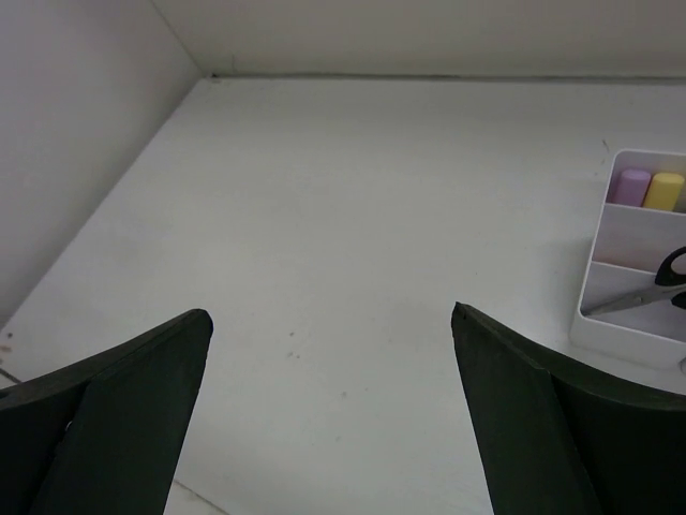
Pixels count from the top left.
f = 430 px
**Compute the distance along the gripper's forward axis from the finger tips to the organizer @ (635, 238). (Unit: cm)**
19.1 cm.

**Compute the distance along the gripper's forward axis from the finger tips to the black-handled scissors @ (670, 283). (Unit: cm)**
12.6 cm.

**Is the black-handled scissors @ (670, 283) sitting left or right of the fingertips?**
Right.

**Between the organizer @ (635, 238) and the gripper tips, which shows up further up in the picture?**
The organizer @ (635, 238).

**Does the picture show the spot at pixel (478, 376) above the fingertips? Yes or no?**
No.

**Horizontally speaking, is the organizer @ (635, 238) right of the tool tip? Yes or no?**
Yes.

